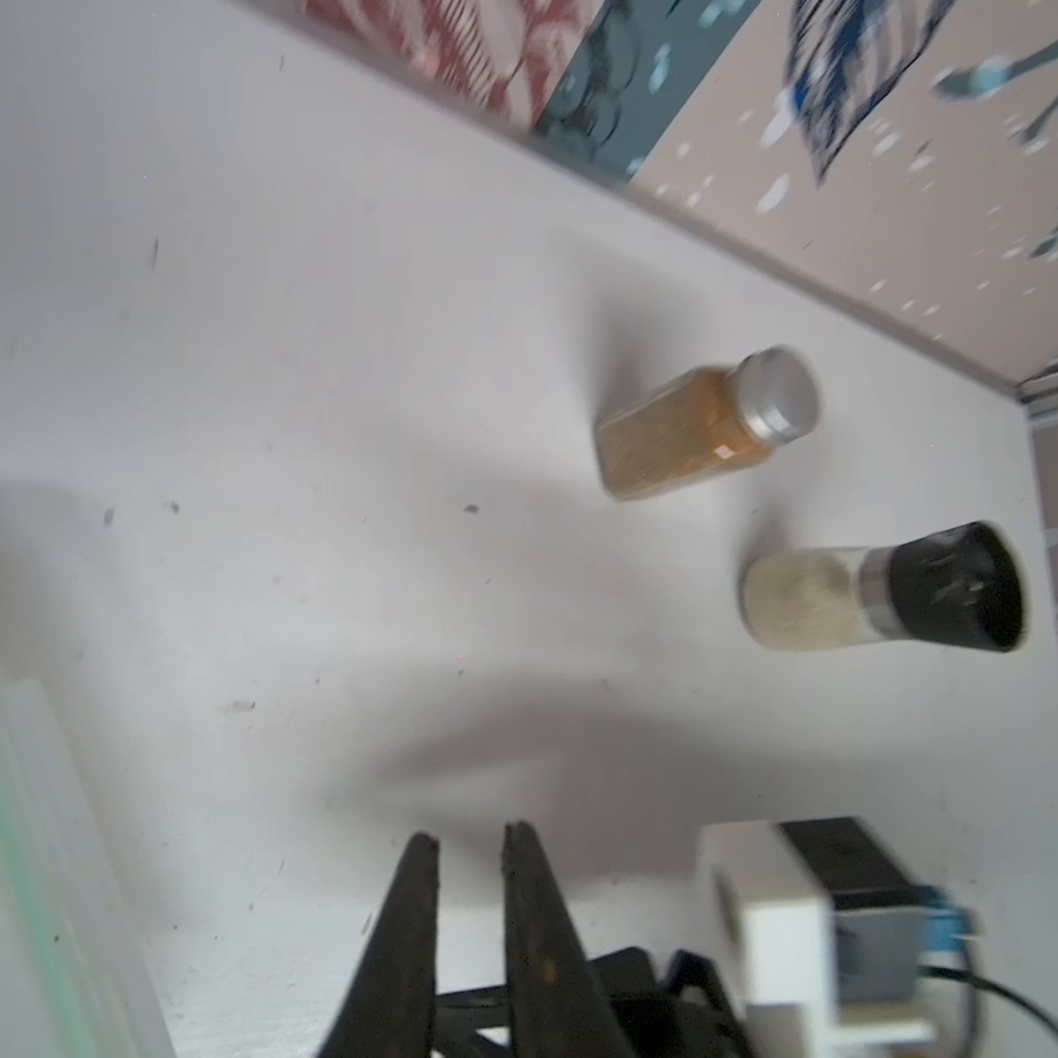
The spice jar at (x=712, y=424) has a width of five centimetres.
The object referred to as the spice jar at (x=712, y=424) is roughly twelve centimetres long.
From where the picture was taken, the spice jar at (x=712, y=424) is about twenty-nine centimetres away.
